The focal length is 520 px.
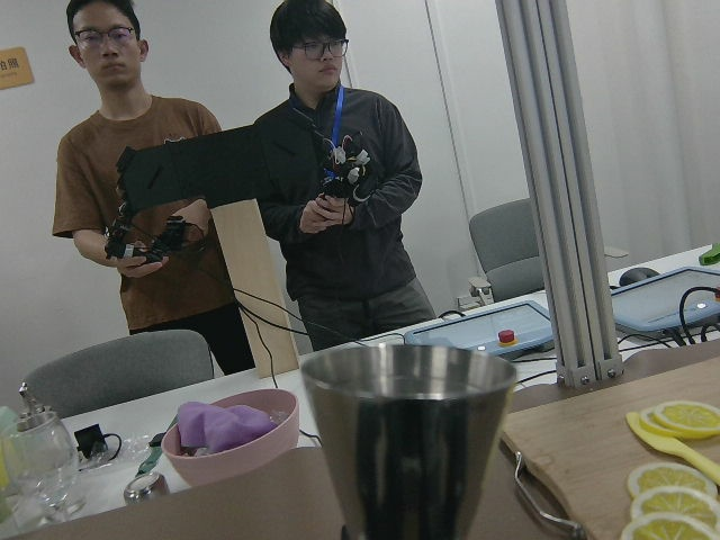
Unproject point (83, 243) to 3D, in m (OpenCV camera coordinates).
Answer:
(-0.764, -0.082, 1.442)

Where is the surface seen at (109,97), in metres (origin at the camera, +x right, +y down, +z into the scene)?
(-0.712, -0.499, 1.480)

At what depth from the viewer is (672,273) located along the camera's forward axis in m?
1.122

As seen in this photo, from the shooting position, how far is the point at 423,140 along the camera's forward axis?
2.473m

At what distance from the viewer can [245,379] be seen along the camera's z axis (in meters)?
1.198

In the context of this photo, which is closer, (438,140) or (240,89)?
(240,89)

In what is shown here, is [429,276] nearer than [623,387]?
No

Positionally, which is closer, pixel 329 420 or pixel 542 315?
pixel 329 420

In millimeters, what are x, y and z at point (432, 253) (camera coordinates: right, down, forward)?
(350, -95, 2558)

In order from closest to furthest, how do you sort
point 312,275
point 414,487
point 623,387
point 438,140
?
point 414,487 → point 623,387 → point 312,275 → point 438,140

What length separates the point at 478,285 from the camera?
2025mm

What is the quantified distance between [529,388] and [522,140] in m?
0.282

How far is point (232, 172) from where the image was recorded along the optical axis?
3.622 feet

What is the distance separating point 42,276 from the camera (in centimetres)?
229.3

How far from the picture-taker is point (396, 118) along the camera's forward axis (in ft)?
5.021

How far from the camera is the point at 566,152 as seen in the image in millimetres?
542

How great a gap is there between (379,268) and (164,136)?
28.94 inches

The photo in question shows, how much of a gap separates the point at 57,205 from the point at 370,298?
3.015 ft

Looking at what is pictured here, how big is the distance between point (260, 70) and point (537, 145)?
205.4cm

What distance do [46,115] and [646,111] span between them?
2604 millimetres

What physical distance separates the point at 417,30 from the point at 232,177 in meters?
1.671

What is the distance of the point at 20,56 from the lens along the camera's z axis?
85.93 inches

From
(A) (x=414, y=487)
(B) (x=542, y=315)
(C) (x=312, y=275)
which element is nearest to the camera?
(A) (x=414, y=487)
